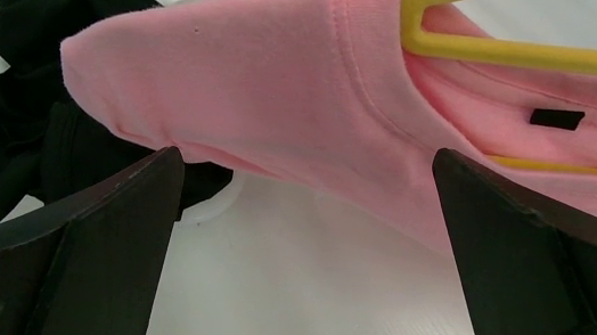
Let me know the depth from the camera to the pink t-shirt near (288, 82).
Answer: approx. 149 millimetres
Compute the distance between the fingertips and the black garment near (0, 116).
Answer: approx. 281 millimetres
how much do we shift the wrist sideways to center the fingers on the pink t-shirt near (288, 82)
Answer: left 8 millimetres
